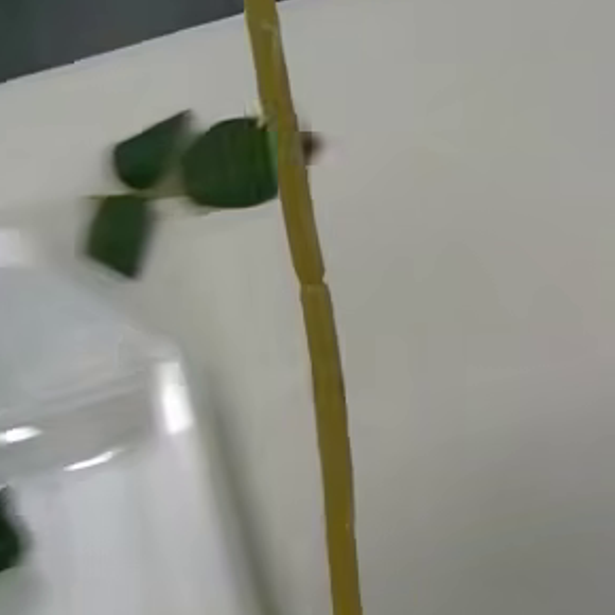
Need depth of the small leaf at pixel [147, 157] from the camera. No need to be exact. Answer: 16 inches
